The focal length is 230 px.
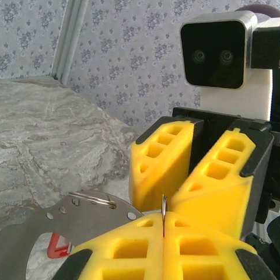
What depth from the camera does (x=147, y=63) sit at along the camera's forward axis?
2.325 ft

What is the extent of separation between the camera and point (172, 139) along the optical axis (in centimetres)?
13.1

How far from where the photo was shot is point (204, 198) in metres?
0.093

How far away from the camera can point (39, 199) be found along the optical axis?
37.7 centimetres

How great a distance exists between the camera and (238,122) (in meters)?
0.136

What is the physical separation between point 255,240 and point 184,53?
43.3 cm

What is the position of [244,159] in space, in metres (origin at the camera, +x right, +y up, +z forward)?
(0.050, -0.009, 0.105)

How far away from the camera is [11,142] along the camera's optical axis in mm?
457

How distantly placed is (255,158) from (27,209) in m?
0.349

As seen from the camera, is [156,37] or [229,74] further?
[156,37]

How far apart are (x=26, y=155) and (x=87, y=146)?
13.3cm

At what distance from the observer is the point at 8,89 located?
608 mm

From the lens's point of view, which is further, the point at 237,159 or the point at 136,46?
the point at 136,46

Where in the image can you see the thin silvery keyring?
[163, 212]

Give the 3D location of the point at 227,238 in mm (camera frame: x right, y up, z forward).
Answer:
(26, -30, 67)

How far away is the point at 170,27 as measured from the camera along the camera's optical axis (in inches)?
25.47

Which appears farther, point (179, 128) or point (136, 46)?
point (136, 46)

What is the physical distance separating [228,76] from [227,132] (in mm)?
38
